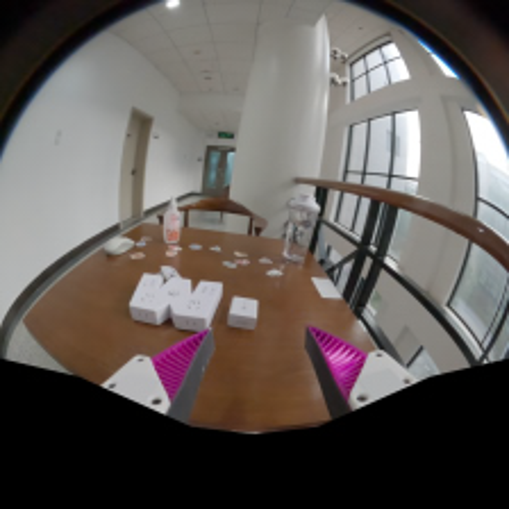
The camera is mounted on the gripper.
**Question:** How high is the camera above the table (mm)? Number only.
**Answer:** 228

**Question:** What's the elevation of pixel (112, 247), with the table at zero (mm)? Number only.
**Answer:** 26

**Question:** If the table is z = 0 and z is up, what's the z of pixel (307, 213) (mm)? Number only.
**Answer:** 161

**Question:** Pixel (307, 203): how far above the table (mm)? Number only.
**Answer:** 188

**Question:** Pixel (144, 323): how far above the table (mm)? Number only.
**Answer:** 0

